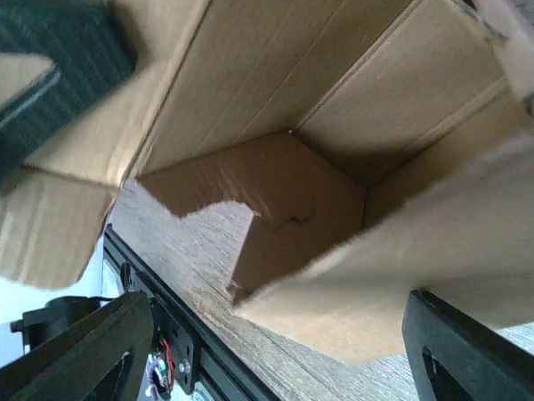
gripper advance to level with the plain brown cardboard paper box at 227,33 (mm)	17
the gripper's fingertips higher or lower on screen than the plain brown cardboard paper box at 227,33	lower
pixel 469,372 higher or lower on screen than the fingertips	lower
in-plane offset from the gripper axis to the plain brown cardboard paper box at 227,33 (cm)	left: 1.2, then up: 7.0
